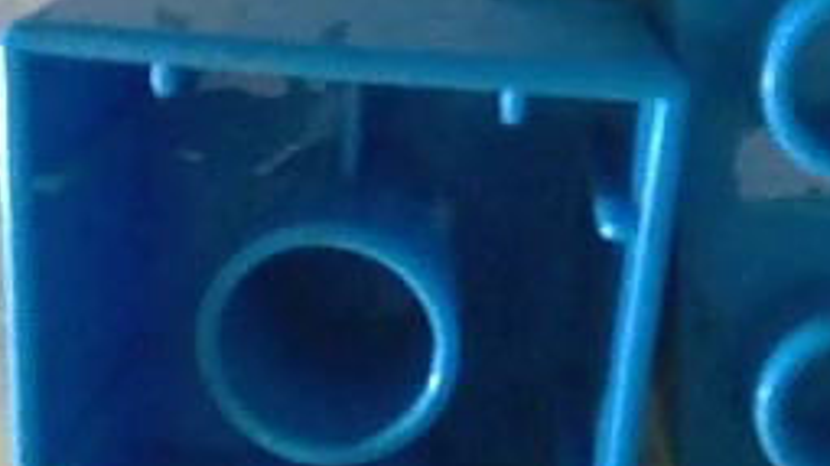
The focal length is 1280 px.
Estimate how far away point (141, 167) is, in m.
0.074
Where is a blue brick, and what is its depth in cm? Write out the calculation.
Location: (336, 229)
Endpoints: (17, 449), (636, 449)
Span in pixels = 636 - 17 = 619 px
Actual span ~ 3.1 cm
Distance from the camera = focal length * actual span / span in pixels = 1280 * 3.1 / 619 = 6.4 cm
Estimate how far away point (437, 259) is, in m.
0.064
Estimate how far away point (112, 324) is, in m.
0.072
